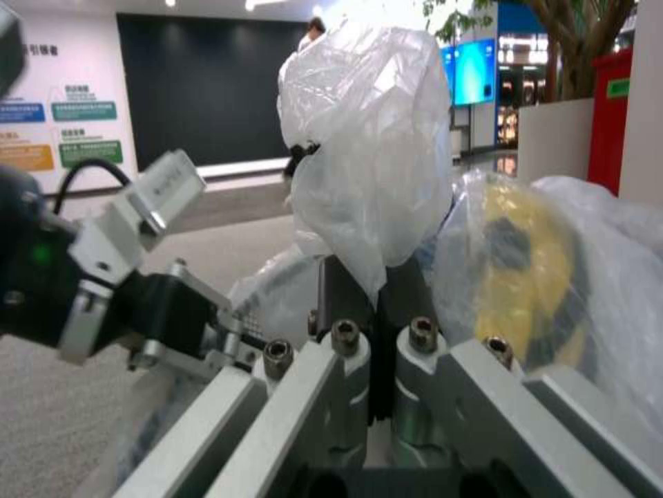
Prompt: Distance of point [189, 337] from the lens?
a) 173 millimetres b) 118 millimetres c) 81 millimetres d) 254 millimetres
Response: a

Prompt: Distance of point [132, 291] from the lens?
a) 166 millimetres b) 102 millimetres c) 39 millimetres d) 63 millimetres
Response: a

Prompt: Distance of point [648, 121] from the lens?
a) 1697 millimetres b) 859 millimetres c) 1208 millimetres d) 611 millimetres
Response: b

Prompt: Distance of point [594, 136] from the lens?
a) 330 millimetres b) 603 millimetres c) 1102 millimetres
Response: c

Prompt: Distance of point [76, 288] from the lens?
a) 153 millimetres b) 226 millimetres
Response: a

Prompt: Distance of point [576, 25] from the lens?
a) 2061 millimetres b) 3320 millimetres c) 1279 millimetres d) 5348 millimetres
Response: c

